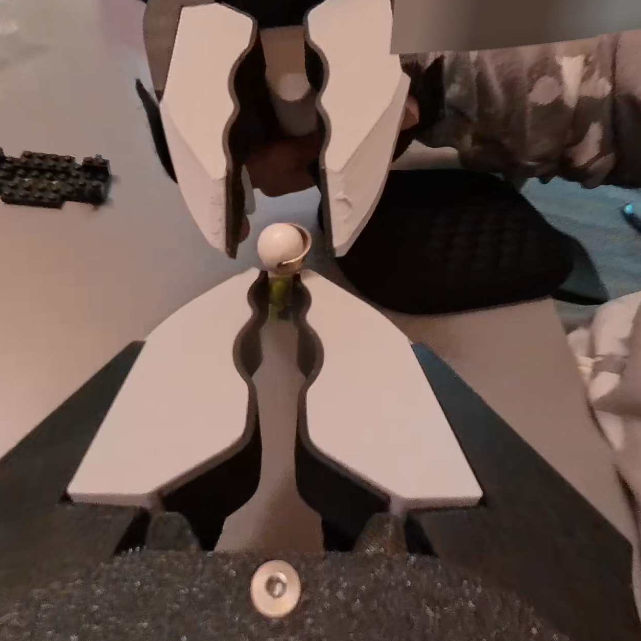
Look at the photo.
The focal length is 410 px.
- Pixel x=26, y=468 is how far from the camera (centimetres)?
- Roughly 6.2 centimetres.
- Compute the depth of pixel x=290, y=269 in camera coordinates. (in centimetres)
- Roughly 11.8 centimetres.
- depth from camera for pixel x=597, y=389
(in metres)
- Roughly 0.261 metres.
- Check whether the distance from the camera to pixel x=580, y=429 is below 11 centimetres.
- no
